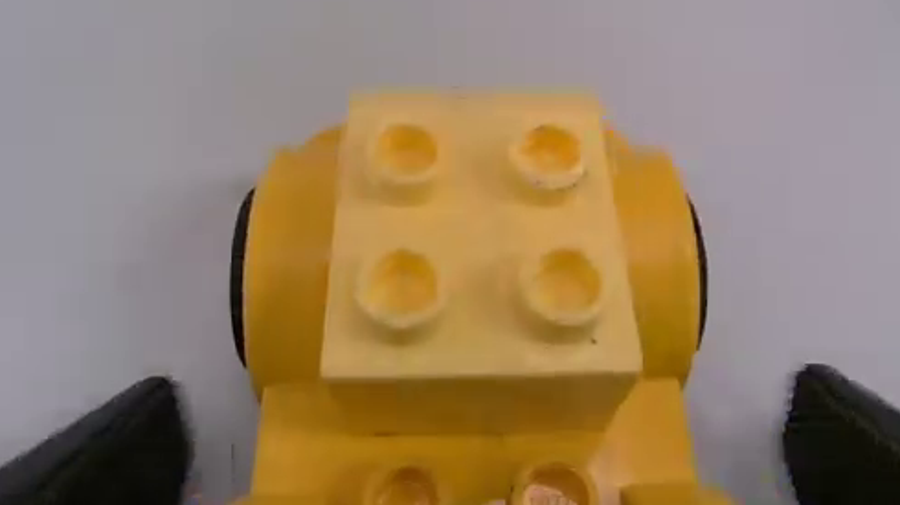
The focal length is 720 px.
The gripper should point straight at the light yellow block seen at [480, 314]. How far must it move in each in-plane direction in cm? Number only. Count right and down as positive.
[-0.1, -2.6]
